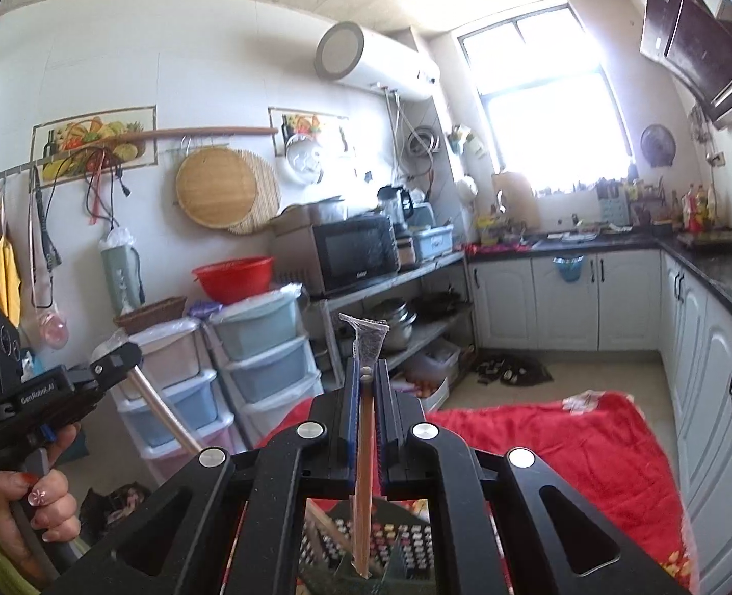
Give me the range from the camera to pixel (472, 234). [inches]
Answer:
88.8
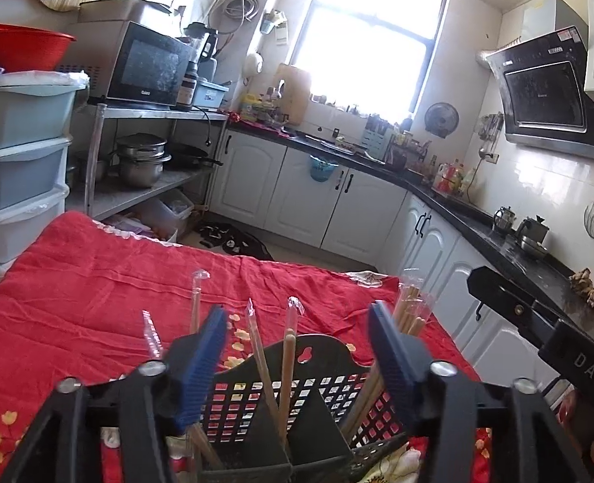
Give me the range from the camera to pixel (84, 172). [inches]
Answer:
37.7
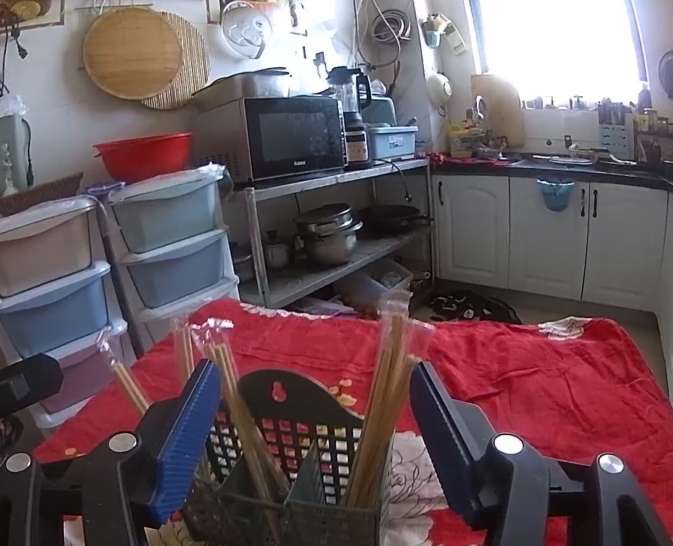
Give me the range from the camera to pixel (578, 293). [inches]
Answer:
63.7
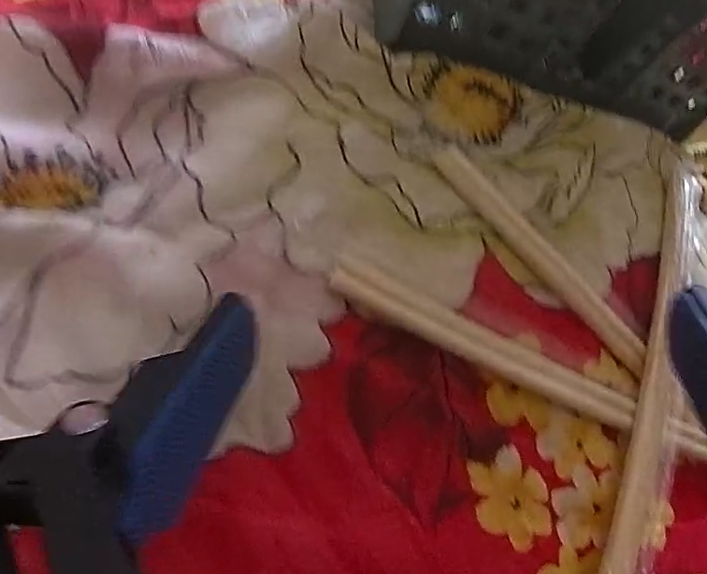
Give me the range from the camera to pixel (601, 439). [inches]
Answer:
6.5
